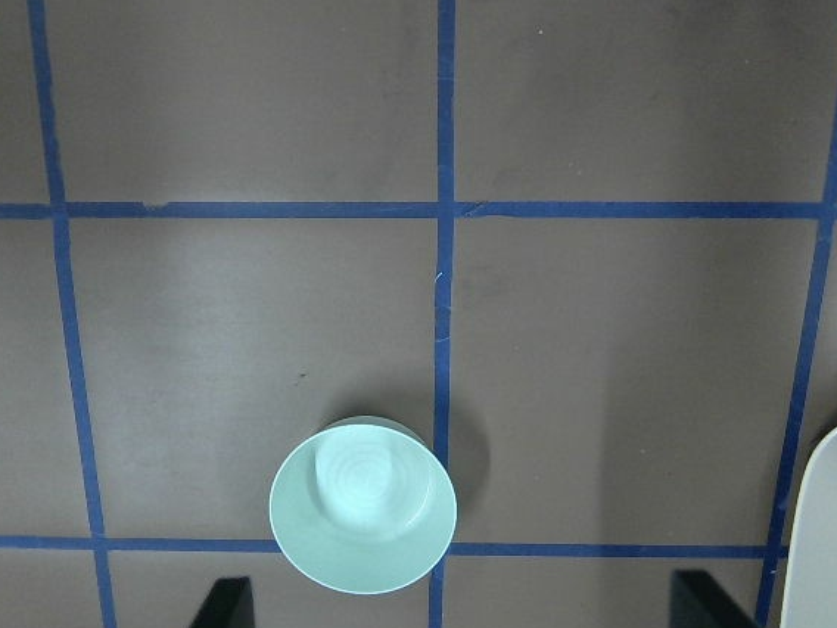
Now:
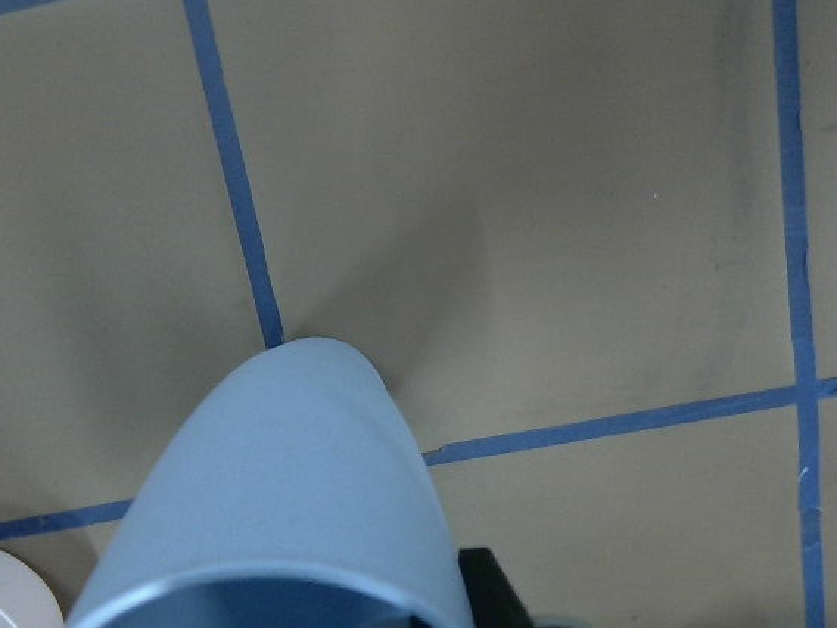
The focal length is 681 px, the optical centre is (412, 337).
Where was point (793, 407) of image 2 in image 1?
[435, 220]
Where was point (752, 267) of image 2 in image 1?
[411, 99]
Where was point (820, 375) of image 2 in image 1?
[456, 197]
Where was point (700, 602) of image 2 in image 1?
[354, 370]
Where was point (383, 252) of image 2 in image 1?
[135, 33]
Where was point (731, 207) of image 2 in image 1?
[399, 47]
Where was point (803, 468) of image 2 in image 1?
[439, 272]
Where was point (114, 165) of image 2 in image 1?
out of view
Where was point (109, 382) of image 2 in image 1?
out of view
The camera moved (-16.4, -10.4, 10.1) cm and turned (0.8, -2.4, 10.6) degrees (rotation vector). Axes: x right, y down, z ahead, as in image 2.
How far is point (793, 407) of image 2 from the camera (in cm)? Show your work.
In image 1: (435, 220)
Lens distortion: small
Corrected for the turn = (435, 220) rotated by (-0.8, 2.4, -10.6) degrees = (442, 225)
Shift in x = 442 - 793 = -351 px
Pixels from centre = 442 - 412 = 30 px
Depth = (focal length × move right - pixels from centre × move ahead) / shift = (681 × (-16.4) - 30 × 10.1) / (-351) = (-11168.4 - 303) / (-351) = -11471.4 / (-351) = 32.7 cm
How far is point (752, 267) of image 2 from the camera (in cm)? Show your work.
In image 1: (411, 99)
Lens distortion: small
Corrected for the turn = (411, 99) rotated by (-0.8, 2.4, -10.6) degrees = (397, 111)
Shift in x = 397 - 752 = -355 px
Pixels from centre = 397 - 412 = -15 px
Depth = (focal length × move right - pixels from centre × move ahead) / shift = (681 × (-16.4) - (-15) × 10.1) / (-355) = (-11168.4 - (-151.5)) / (-355) = -11016.9 / (-355) = 31.0 cm
